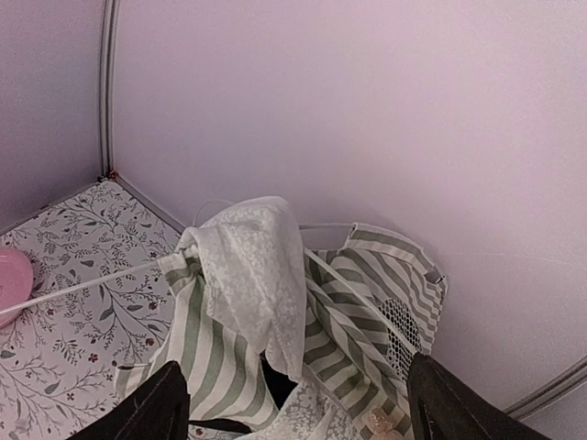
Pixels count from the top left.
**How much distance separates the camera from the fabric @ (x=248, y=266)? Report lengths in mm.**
Roughly 155 mm.

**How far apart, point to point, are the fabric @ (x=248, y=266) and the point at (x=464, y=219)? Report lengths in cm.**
Roughly 35.3 cm.

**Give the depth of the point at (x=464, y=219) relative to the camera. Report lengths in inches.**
Roughly 15.5 in.

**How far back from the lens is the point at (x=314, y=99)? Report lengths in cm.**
Roughly 42.7 cm.

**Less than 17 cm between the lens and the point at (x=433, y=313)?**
No.

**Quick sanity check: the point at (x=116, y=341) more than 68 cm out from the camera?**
No.

